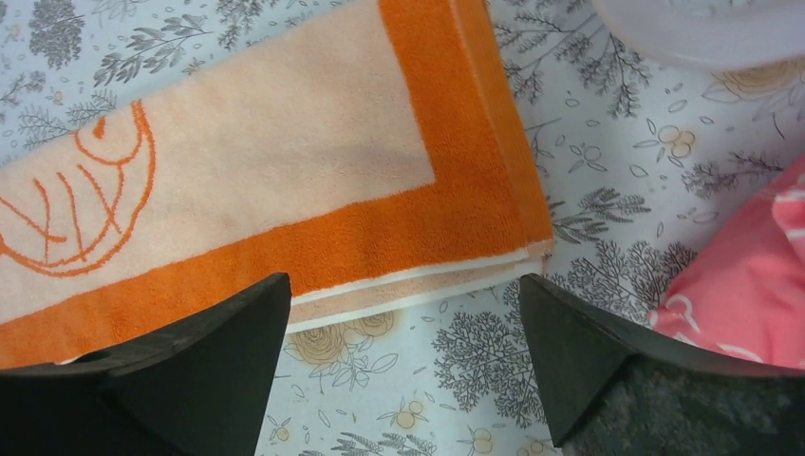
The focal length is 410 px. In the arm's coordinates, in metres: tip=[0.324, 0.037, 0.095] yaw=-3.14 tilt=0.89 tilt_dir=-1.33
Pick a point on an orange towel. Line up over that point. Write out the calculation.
Orange towel: pixel (326, 163)
Going straight down, the gripper lands at: (448, 260)
Error right in the image ≈ -0.077 m
Error up in the image ≈ 0.057 m
Image right, in the arm's axes = (cos(yaw), sin(yaw)) = (cos(-3.14), sin(-3.14)) = (-1.000, -0.002)
Image up, in the arm's axes = (-sin(yaw), cos(yaw)) = (0.002, -1.000)
Move = error right * image right + error up * image up = -0.077 * (-1.000, -0.002) + 0.057 * (0.002, -1.000) = (0.077, -0.057) m
New position = tip + move = (0.324, 0.037) + (0.077, -0.057) = (0.401, -0.020) m
Distance to move = sqrt(0.077^2 + (-0.057)^2) = 0.096 m
Lined up before the move (within 0.02 m)? 0.096 >= 0.02, so no
